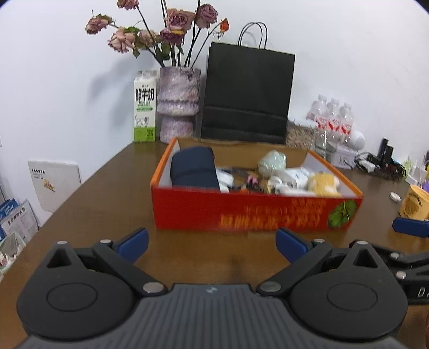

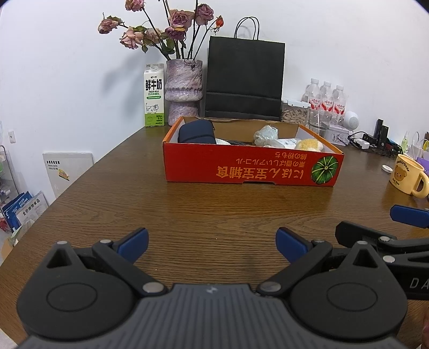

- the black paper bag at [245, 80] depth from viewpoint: 24 inches
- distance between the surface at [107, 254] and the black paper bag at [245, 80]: 26 inches
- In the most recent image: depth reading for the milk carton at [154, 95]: 26 inches
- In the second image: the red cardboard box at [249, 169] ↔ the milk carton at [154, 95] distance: 20 inches
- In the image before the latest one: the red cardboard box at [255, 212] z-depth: 10 inches
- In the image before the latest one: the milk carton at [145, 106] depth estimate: 23 inches
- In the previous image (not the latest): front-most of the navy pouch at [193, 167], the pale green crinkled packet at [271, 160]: The navy pouch
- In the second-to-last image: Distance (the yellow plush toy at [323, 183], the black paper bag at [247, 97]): 14 inches
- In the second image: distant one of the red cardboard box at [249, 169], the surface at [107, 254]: The red cardboard box at [249, 169]
